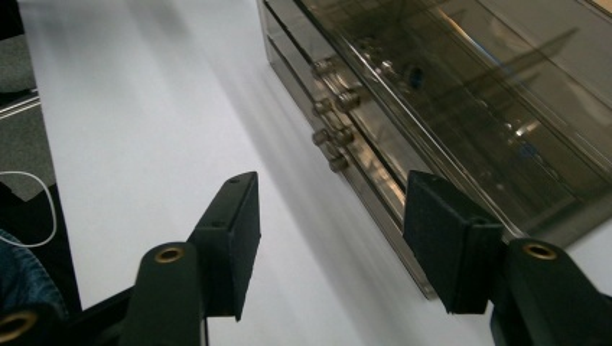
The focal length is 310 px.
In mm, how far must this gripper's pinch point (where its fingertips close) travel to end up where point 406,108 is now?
53

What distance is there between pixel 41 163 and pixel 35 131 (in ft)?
0.483

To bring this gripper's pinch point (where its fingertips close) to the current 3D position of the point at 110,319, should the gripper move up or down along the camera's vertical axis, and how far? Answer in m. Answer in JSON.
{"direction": "down", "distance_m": 0.022}

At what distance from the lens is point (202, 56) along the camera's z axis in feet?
0.973

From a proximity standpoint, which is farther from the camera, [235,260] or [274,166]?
[274,166]

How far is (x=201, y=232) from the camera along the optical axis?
0.230 ft

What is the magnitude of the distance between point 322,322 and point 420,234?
134 mm

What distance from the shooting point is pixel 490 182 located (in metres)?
0.230

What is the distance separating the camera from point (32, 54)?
30.5 cm

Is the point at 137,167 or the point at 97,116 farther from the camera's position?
the point at 97,116

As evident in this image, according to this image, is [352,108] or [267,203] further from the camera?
[267,203]

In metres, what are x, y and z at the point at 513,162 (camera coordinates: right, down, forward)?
(0.156, -0.008, 0.235)

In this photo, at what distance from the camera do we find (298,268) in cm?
21.2

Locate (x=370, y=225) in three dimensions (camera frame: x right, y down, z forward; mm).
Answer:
(46, 37, 222)

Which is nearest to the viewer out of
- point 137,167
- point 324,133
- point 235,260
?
point 235,260

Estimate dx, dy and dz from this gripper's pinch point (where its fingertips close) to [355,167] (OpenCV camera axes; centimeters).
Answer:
(2.5, -1.0, 9.6)

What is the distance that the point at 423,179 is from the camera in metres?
0.091

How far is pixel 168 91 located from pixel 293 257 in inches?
7.34

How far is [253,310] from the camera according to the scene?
201 millimetres

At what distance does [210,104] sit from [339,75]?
146 millimetres

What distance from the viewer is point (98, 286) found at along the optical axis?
0.212 m

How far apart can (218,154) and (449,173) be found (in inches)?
7.10

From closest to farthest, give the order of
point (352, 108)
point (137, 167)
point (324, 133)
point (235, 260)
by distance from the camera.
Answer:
1. point (235, 260)
2. point (352, 108)
3. point (324, 133)
4. point (137, 167)

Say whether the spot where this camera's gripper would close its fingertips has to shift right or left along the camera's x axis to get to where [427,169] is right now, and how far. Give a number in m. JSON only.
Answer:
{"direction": "right", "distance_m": 0.043}

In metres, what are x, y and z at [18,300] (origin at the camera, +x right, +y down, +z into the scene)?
(-0.247, 0.110, 0.269)

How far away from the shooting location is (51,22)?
324mm

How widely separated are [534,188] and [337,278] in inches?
6.23
